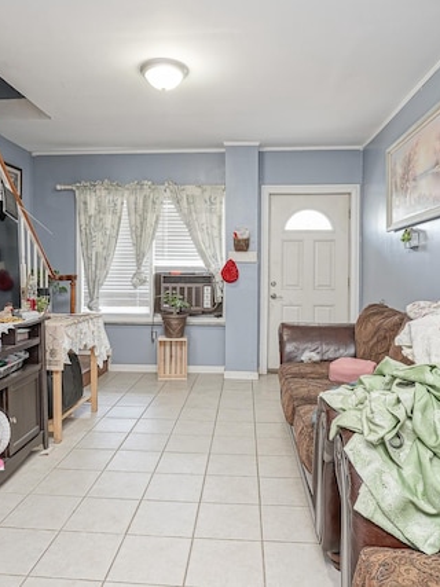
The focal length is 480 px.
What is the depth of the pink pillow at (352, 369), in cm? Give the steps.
Edges: (328, 370), (374, 370)
Actual span ≈ 28.6 cm
Apparent span = 374 − 328 = 46 px
Depth = focal length × actual span / apparent span = 480 × 28.6 / 46 = 298.4 cm
